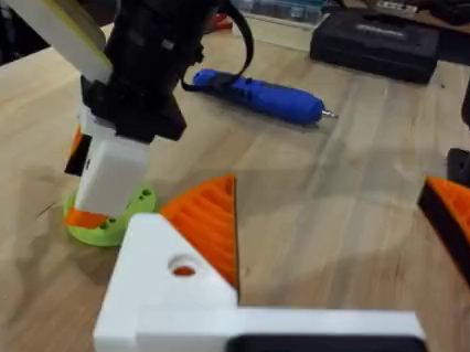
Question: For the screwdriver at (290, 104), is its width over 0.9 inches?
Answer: Yes.

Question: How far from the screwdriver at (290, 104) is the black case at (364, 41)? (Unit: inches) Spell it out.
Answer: Twelve inches.

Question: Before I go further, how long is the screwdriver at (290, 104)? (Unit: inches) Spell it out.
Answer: Nine inches.

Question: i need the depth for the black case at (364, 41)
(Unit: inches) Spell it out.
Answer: Thirty inches.

